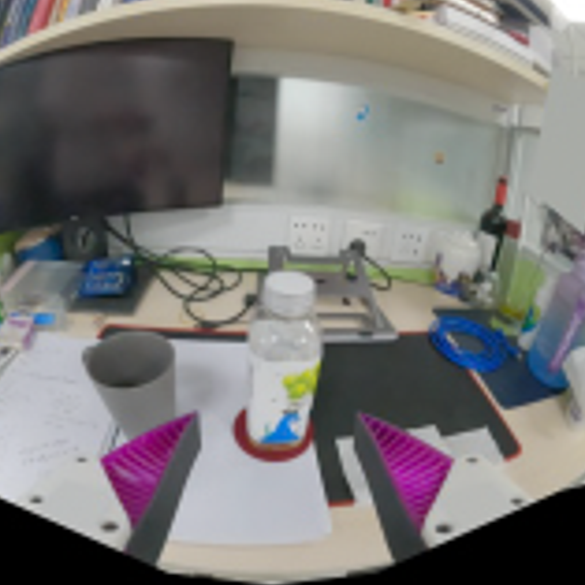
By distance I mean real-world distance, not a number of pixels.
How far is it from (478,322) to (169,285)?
2.045 feet

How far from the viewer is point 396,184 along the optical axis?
65.1 centimetres

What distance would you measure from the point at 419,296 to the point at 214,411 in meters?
0.507

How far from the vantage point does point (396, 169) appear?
0.635 m

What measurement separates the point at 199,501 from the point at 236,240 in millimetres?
521

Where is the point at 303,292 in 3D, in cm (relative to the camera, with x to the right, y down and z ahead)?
(0.8, 0.0, 24.0)

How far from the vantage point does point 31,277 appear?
1.450ft

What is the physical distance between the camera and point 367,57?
49.2 cm

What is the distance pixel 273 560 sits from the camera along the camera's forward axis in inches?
7.98

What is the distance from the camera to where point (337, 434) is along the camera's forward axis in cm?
34.0

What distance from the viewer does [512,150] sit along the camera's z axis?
1.902 feet

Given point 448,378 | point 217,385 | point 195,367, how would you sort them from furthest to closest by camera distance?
point 448,378, point 195,367, point 217,385

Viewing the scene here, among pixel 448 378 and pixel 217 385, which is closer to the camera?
pixel 217 385

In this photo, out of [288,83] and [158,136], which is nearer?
[158,136]

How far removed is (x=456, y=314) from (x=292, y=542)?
21.21 inches

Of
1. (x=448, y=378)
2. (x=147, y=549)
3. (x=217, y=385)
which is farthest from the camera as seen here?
(x=448, y=378)

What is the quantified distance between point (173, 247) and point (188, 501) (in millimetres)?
533

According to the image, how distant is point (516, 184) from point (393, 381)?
0.569m

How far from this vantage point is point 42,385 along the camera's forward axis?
319mm

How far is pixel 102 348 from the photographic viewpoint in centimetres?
27.3

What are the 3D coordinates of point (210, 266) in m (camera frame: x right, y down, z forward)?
(-0.172, -0.055, 0.669)

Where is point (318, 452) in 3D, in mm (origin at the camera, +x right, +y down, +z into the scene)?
(29, 170, 316)

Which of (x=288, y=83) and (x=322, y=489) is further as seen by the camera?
(x=288, y=83)
